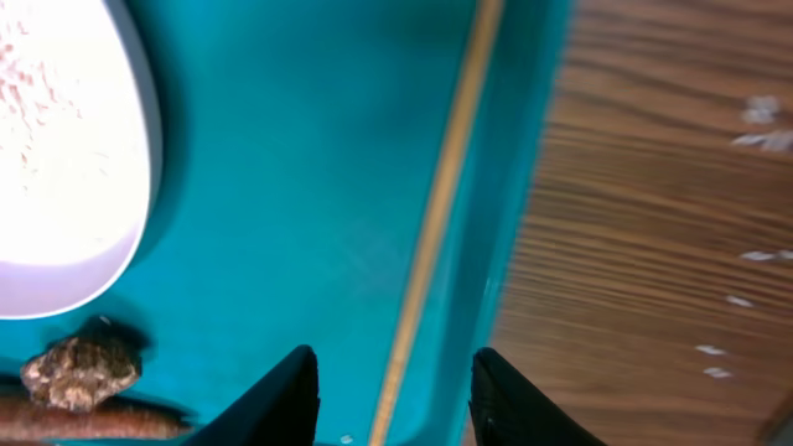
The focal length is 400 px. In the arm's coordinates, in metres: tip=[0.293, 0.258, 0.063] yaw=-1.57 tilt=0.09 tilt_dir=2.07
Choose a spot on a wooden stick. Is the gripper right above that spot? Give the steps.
Wooden stick: at (444, 193)
Going straight down, the gripper lands at: (408, 233)
Error right in the image ≈ 0.013 m
Error up in the image ≈ 0.017 m
Image right, in the arm's axes = (cos(yaw), sin(yaw)) = (cos(-1.57), sin(-1.57)) = (0.001, -1.000)
Image up, in the arm's axes = (-sin(yaw), cos(yaw)) = (1.000, 0.001)
Move = error right × image right + error up × image up = 0.013 × (0.001, -1.000) + 0.017 × (1.000, 0.001) = (0.017, -0.013) m
Target = tip + move = (0.293, 0.258) + (0.017, -0.013) = (0.310, 0.245) m
Distance to move = √(0.017² + (-0.013)²) = 0.021 m
Lined up (within 0.02 m)? 0.021 ≥ 0.02, so no
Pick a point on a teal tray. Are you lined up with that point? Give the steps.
Teal tray: at (306, 84)
Going straight down, the gripper lands at: (408, 233)
Error right in the image ≈ -0.034 m
Error up in the image ≈ 0.054 m
Image right, in the arm's axes = (cos(yaw), sin(yaw)) = (cos(-1.57), sin(-1.57)) = (0.001, -1.000)
Image up, in the arm's axes = (-sin(yaw), cos(yaw)) = (1.000, 0.001)
Move = error right × image right + error up × image up = -0.034 × (0.001, -1.000) + 0.054 × (1.000, 0.001) = (0.054, 0.034) m
Target = tip + move = (0.293, 0.258) + (0.054, 0.034) = (0.347, 0.292) m
Distance to move = √(0.054² + 0.034²) = 0.064 m
Lined up (within 0.02 m)? 0.064 ≥ 0.02, so no
